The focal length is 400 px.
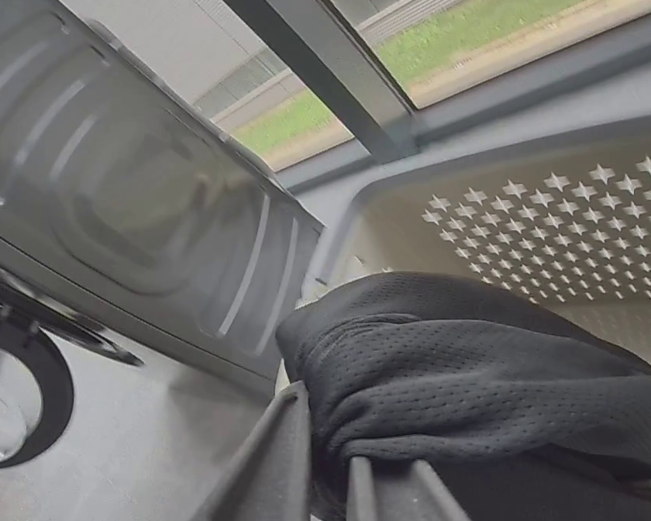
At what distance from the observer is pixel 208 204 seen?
0.661 metres

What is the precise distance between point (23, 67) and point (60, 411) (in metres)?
0.820

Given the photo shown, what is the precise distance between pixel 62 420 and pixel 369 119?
102.9 cm

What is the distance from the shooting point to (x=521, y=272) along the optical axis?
0.489 meters

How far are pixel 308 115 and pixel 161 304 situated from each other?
0.646m

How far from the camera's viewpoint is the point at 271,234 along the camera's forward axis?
763 millimetres

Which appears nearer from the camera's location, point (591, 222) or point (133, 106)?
point (591, 222)

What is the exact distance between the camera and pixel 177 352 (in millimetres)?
585

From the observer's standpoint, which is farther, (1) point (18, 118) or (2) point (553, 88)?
(2) point (553, 88)

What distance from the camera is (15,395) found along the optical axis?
2.593 ft

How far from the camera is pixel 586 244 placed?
0.391 meters

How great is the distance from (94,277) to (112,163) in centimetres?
16.8

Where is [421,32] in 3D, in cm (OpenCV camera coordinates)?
(20.5, -46.3, 73.2)

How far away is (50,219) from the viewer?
18.14 inches

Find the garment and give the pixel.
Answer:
(488, 388)

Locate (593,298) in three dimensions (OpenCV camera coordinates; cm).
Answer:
(36.1, 6.5, 49.6)

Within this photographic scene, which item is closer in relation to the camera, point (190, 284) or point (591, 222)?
point (591, 222)

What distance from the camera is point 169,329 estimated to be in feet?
1.894
